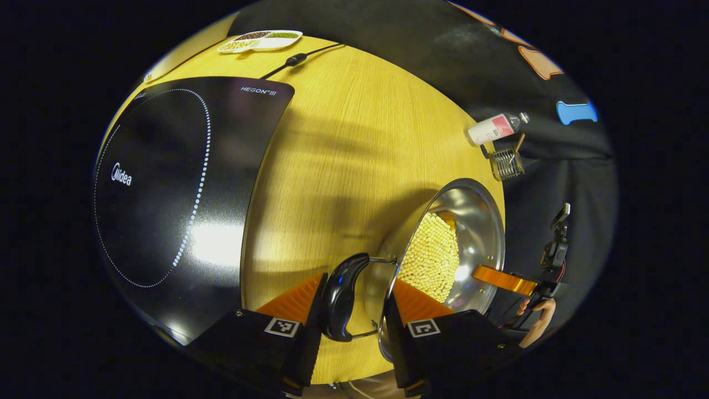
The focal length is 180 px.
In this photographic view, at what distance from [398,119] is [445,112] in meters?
0.191

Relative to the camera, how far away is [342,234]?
175 mm

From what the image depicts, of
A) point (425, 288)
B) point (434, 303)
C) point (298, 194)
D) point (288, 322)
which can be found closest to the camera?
point (288, 322)

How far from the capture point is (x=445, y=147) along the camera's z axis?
28.9cm

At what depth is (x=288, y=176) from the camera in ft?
0.518

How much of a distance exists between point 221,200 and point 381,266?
12.7 centimetres

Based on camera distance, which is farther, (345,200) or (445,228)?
(445,228)

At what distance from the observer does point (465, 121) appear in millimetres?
379

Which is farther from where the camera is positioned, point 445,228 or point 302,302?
point 445,228

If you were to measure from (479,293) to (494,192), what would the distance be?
358 millimetres

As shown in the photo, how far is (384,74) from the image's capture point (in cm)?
25.3

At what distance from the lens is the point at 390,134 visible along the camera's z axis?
0.227 m

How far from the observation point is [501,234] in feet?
0.711

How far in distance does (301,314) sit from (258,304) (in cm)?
8.5

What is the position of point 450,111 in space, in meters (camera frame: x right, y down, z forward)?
(0.241, -0.263, 0.344)

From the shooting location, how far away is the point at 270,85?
0.108 m

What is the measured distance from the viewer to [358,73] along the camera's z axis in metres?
0.223

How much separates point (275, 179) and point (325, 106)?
12.4cm

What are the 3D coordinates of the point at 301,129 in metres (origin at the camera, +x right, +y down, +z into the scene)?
(-0.057, -0.090, 0.170)

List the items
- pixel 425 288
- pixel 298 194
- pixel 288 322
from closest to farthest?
pixel 288 322 < pixel 298 194 < pixel 425 288

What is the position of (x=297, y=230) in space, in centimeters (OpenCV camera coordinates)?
(-5.3, 2.9, 15.5)

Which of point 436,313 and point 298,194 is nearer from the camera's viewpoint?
point 436,313
